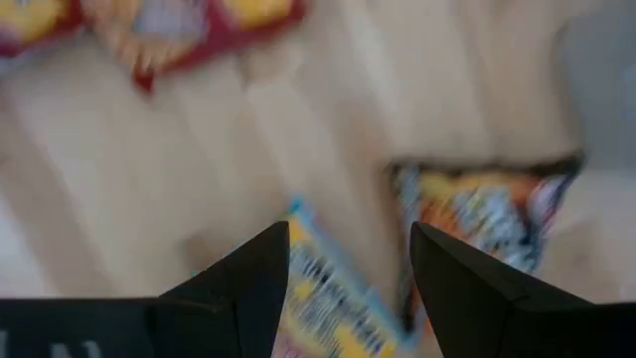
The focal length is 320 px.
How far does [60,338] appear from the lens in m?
0.034

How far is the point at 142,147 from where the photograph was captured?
0.212 m

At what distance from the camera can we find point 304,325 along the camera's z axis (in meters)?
0.205

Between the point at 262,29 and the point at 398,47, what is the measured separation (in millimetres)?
94

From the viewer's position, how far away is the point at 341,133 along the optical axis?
0.223m

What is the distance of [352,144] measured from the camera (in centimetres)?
22.5

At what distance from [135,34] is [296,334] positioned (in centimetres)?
19.8

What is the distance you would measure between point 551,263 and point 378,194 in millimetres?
151

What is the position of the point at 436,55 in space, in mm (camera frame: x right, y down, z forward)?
(80, -88, 223)

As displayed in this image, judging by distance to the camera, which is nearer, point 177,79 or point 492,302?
point 492,302

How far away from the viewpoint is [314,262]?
207 millimetres

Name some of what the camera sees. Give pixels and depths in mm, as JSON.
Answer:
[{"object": "blue-pink packet", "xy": [323, 308], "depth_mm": 207}]

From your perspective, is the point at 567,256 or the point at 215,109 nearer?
the point at 215,109

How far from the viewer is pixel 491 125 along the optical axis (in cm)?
23.2

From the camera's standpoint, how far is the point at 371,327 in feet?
0.702

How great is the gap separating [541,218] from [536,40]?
132mm

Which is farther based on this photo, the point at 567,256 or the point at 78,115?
the point at 567,256

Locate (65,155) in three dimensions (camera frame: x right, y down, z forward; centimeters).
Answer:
(-16.9, -1.7, 20.8)
